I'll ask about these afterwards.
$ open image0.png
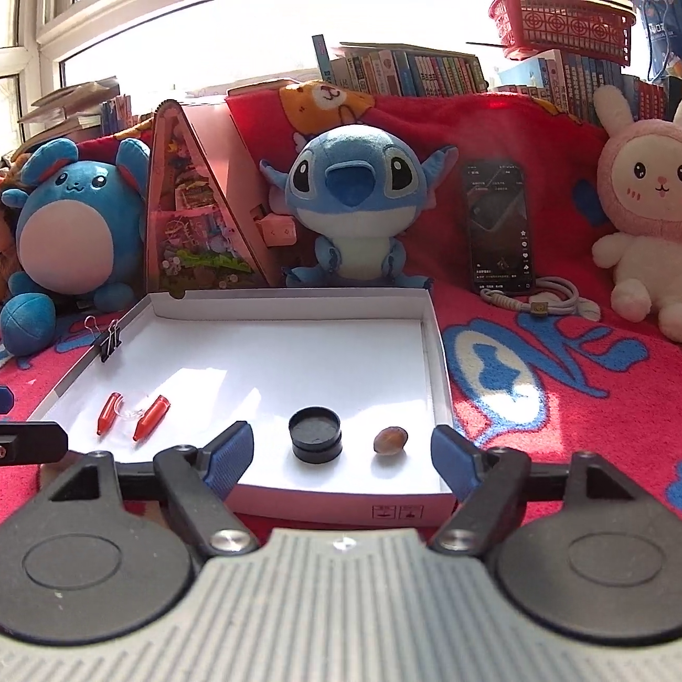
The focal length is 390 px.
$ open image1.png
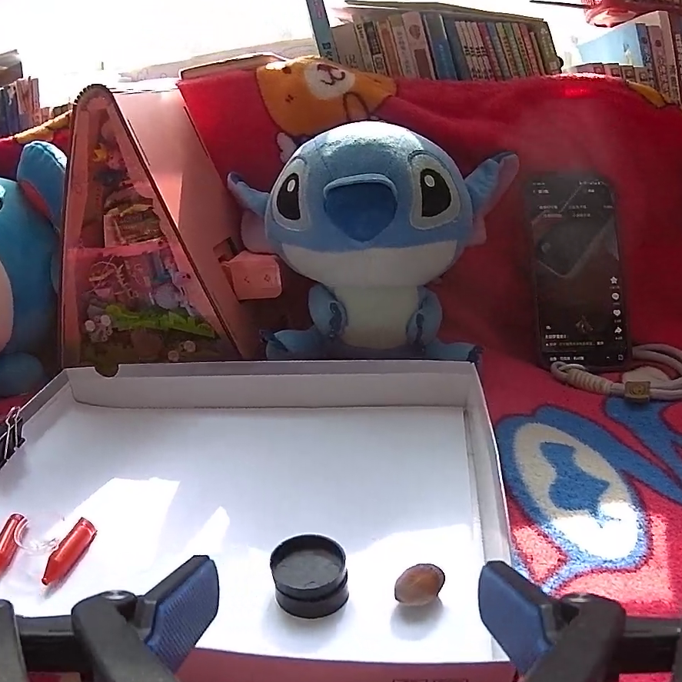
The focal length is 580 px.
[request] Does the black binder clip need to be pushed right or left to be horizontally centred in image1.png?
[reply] right
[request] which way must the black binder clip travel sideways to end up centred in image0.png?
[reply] right
